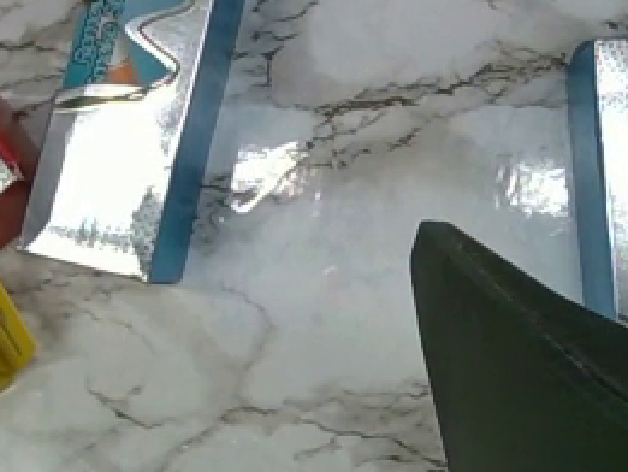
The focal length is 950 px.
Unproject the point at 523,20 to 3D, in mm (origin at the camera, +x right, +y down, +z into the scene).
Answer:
(70, -72, 320)

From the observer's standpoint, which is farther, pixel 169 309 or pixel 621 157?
pixel 169 309

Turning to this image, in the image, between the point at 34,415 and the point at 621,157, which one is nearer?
the point at 621,157

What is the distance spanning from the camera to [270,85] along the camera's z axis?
330 mm

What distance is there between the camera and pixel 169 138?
0.294 metres

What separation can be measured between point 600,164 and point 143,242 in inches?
5.38

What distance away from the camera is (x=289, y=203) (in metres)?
0.328

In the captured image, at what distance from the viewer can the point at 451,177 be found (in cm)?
32.1

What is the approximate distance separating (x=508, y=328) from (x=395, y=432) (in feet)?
0.727

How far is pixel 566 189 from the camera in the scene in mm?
316

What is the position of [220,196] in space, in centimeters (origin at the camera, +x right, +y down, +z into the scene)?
(-3.3, -1.4, 33.1)

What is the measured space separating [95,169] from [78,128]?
1.5cm

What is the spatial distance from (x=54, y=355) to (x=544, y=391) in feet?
0.881

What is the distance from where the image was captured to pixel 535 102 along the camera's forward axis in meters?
0.318

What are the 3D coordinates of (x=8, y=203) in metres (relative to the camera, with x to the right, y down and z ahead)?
(-0.102, -0.010, 0.308)

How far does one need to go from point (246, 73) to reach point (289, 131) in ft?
0.086

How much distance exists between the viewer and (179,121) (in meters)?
0.294

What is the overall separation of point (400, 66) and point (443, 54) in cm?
1.5

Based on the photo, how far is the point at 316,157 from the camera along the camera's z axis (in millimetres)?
327

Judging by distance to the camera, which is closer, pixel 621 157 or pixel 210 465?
pixel 621 157

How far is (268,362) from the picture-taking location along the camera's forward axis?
32.7cm
